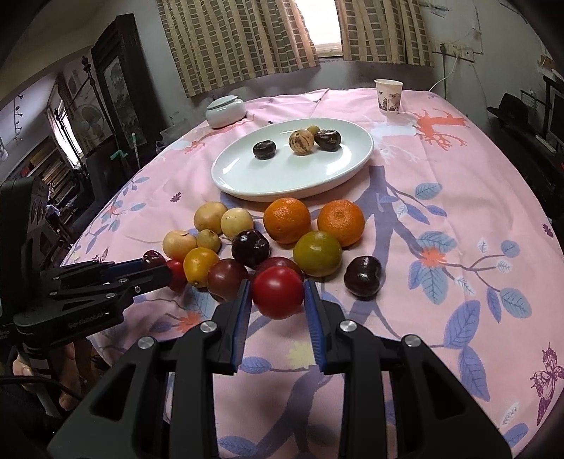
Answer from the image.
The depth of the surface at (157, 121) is 1440 millimeters.
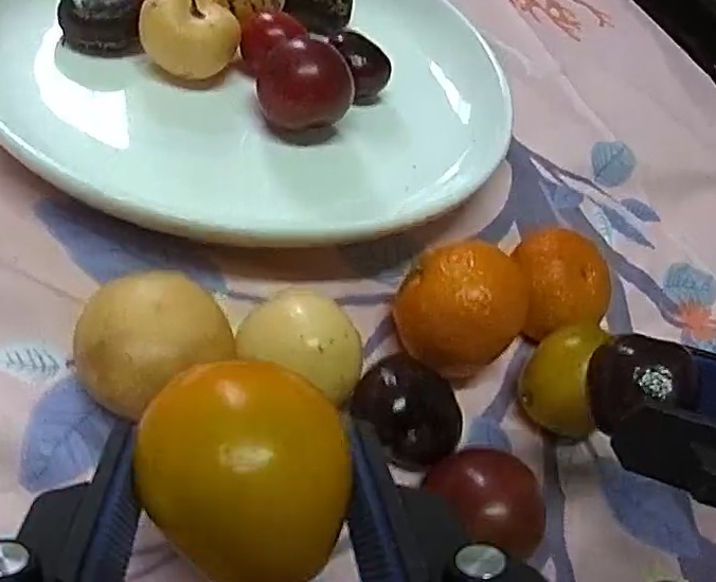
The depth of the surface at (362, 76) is 285 millimeters.
